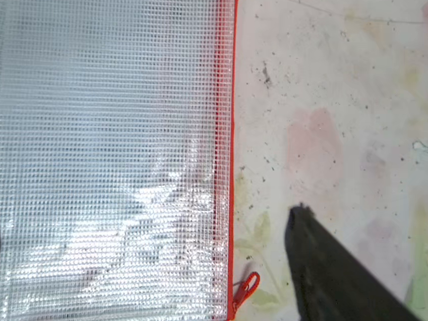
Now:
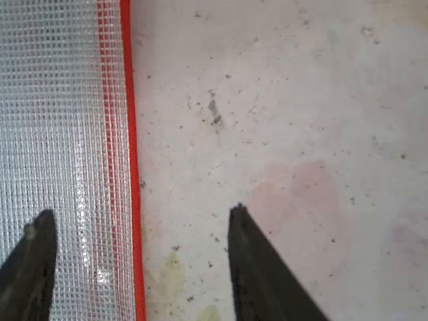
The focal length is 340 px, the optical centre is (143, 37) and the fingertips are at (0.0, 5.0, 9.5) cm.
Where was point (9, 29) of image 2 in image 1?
[162, 10]
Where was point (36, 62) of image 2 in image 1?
[178, 31]
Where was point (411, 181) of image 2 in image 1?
[372, 123]
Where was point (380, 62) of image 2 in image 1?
[350, 51]
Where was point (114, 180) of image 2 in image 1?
[213, 114]
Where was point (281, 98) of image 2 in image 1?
[302, 68]
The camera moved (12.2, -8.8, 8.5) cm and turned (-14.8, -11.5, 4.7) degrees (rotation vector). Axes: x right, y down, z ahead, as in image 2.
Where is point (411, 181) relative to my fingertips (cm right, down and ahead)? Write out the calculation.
In image 1: (372, 123)
Lens distortion: small
With the camera's turn undone = (372, 123) rotated by (14.8, 11.5, -4.7) degrees = (484, 16)
Shift in y = 16 - 181 = -165 px
Pixels from centre = 16 - 37 = -21 px
Depth = (focal length · move down - pixels from centre · move ahead) / shift = (340 · (-8.8) - (-21) · 8.5) / (-165) = (-2992 - (-178.5)) / (-165) = -2813.5 / (-165) = 17.1 cm
Right of the camera ≈ 13.6 cm
Down from the camera ≈ 6.8 cm
From the fingertips = (right, down, depth) - fingertips = (13.6, 6.8, 17.1) - (0.0, 5.0, 9.5) = (13.6, 1.8, 7.6) cm
Between the fingers? no
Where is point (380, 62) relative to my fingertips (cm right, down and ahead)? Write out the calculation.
In image 1: (350, 51)
Lens distortion: small
With the camera's turn undone = (350, 51) rotated by (14.8, 11.5, -4.7) degrees = (464, -67)
Shift in y = -67 - 62 = -129 px
Pixels from centre = -67 - 37 = -104 px
Depth = (focal length · move down - pixels from centre · move ahead) / shift = (340 · (-8.8) - (-104) · 8.5) / (-129) = (-2992 - (-884)) / (-129) = -2108 / (-129) = 16.3 cm
Right of the camera = (x - centre x) · depth / focal length = (380 - 143) · 16.3 / 340 = 11.4 cm
Down from the camera = (y - centre y) · depth / focal length = (62 - 37) · 16.3 / 340 = 1.2 cm
From the fingertips = (right, down, depth) - fingertips = (11.4, 1.2, 16.3) - (0.0, 5.0, 9.5) = (11.4, -3.8, 6.8) cm
Between the fingers? no
